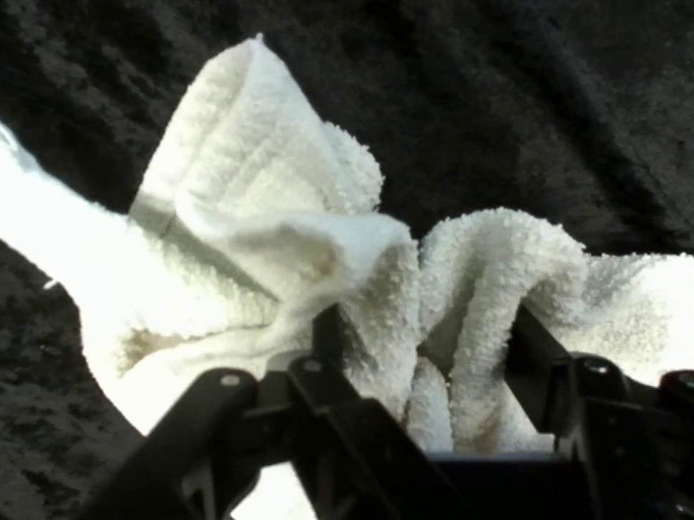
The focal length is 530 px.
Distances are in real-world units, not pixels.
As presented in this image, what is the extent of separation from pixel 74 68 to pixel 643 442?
0.174 m

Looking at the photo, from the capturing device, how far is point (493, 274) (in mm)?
154

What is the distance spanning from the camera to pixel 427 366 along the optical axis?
0.163 metres

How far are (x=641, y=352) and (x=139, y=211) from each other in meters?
0.158

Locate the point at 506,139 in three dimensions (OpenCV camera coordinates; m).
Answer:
(0.050, -0.038, 0.170)

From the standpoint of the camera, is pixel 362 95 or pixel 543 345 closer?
pixel 543 345

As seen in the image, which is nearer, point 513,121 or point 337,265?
point 337,265

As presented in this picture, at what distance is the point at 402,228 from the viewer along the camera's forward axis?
0.151m

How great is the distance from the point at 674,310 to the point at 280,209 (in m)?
0.124

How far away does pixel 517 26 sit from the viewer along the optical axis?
0.159 m

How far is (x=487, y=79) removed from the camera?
16.4 centimetres

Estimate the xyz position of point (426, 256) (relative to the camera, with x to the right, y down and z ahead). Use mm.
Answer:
(24, -1, 162)

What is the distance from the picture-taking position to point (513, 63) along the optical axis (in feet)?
0.534

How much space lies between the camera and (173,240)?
15.6cm

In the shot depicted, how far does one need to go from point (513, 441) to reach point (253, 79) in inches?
5.04

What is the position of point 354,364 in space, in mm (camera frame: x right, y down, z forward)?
(2, 29, 148)

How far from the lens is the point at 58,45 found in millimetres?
156

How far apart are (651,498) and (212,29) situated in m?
0.154

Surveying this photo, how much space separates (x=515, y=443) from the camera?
6.17 inches

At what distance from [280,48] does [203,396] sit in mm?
105
